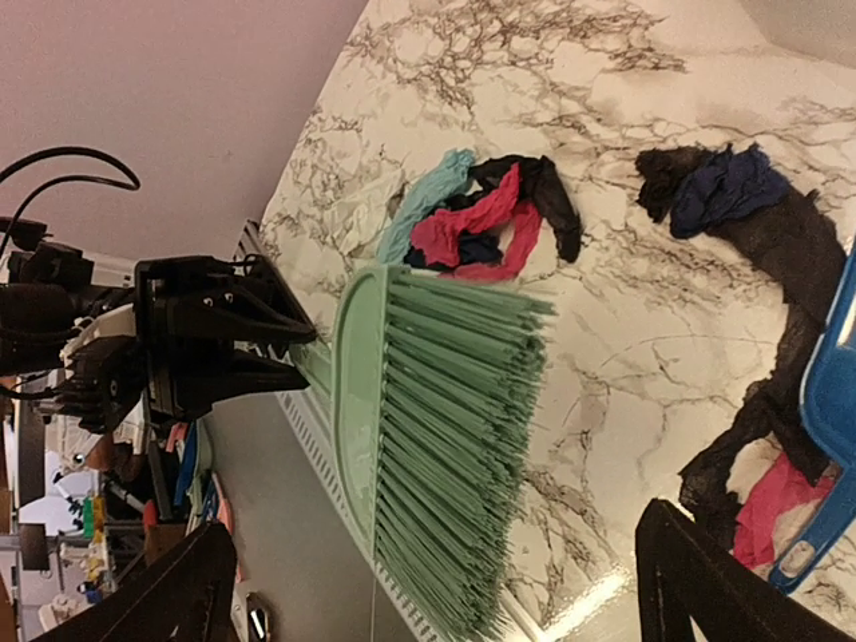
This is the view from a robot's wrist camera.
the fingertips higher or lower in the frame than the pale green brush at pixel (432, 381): lower
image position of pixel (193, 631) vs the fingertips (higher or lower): lower
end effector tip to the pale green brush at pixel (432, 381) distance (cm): 5
